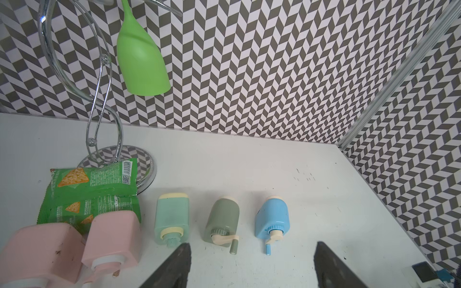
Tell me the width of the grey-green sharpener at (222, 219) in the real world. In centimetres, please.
5 cm.
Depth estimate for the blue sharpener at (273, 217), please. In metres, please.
0.33 m.
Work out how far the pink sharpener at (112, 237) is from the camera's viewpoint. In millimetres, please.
232 mm.
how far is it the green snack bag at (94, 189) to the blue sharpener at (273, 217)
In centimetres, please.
33 cm.
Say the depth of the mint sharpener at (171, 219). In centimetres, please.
27 cm.
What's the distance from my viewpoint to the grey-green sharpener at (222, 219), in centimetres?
29 cm.
